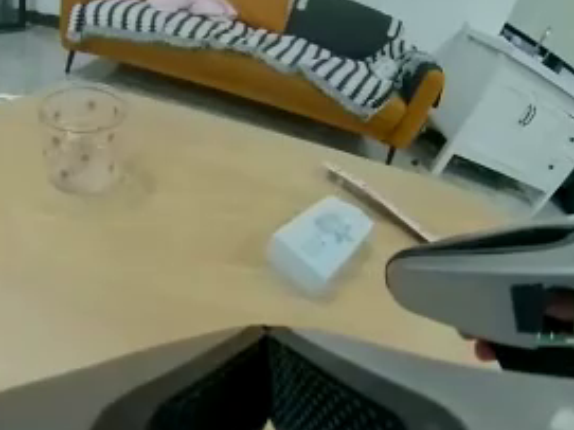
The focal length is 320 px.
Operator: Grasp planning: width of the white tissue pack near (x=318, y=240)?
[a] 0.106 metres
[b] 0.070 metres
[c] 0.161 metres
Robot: b
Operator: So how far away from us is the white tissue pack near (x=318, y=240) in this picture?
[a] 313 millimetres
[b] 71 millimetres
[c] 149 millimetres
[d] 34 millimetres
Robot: a
